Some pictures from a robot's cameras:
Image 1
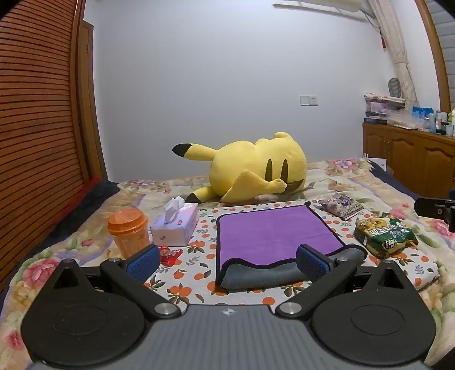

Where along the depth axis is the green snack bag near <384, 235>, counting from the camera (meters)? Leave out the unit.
0.38
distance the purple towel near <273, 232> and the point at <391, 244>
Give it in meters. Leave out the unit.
0.30
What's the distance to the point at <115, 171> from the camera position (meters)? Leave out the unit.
1.87
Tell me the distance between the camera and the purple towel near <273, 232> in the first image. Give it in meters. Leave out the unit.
0.53
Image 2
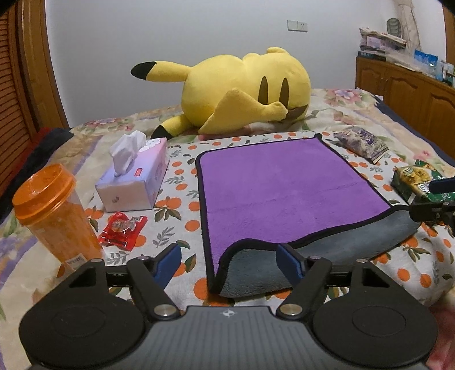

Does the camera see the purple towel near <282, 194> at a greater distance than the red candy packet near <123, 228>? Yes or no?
Yes.
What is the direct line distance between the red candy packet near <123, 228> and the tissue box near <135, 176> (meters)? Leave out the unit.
0.08
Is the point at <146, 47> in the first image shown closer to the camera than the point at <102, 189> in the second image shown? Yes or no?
No.
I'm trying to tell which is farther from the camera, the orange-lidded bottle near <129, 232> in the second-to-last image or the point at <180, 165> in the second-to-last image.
point at <180, 165> in the second-to-last image
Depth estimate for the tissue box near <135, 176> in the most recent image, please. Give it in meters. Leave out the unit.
0.30
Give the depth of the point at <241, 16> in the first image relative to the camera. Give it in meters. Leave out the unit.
1.40
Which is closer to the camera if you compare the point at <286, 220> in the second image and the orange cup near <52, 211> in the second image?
orange cup near <52, 211> in the second image
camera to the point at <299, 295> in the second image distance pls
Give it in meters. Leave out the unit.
0.07
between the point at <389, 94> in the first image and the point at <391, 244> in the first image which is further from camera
point at <389, 94> in the first image
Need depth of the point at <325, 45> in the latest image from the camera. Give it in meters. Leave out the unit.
1.37
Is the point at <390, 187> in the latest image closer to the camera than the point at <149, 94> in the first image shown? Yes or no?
Yes.
